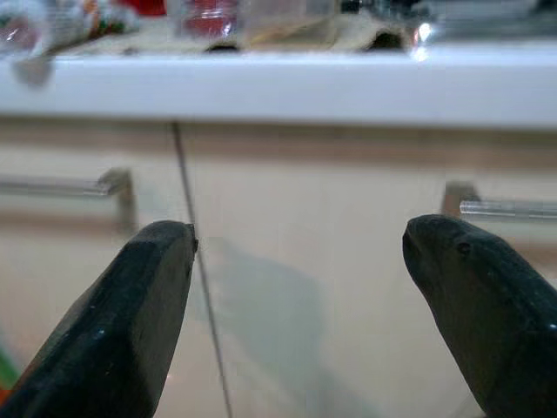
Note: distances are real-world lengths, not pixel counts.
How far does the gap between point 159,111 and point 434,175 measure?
189mm

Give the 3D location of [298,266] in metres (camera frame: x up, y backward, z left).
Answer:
(-0.054, -0.299, -0.018)

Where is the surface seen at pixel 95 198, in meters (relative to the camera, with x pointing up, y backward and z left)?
(0.003, -0.302, 0.158)

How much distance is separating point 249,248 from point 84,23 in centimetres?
19.9

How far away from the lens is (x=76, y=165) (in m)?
0.280

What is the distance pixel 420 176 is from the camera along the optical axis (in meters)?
0.232

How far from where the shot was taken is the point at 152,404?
0.070 metres

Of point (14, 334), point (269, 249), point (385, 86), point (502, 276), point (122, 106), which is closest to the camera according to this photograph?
point (502, 276)

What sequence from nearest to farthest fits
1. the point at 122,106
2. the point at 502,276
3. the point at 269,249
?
the point at 502,276
the point at 122,106
the point at 269,249

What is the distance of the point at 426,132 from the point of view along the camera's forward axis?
8.50 inches

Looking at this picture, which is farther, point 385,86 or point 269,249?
point 269,249

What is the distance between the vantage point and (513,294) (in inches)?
2.44

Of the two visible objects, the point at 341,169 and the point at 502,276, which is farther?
the point at 341,169

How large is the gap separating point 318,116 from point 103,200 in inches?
7.93

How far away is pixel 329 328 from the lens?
0.332 m

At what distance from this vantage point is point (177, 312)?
85 millimetres

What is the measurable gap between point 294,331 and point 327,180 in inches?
6.85

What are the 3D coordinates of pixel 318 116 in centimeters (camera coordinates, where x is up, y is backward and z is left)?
(5.3, -21.7, -2.5)

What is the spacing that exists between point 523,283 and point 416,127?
6.63 inches

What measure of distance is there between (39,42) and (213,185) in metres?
0.145

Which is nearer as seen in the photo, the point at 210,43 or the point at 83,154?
the point at 210,43

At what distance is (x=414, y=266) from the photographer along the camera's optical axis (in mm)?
97

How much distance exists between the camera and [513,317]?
0.061 meters
